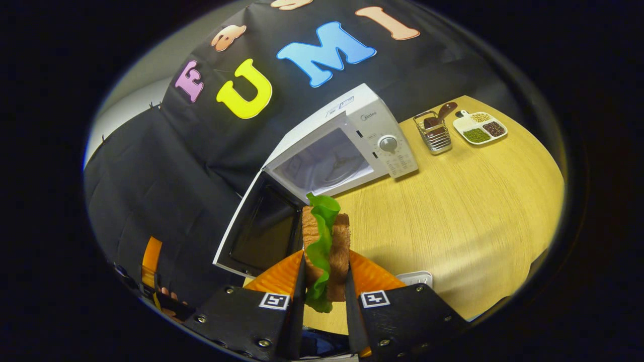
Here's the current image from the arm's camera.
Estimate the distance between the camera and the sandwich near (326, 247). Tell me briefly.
Close to 0.110 m.
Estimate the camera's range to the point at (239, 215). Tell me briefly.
Around 0.329 m.
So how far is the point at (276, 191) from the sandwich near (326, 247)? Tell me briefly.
Roughly 0.398 m in a straight line.
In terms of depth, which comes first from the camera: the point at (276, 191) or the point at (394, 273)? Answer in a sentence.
The point at (394, 273) is closer.
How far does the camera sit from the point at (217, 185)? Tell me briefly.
0.934 m or so.
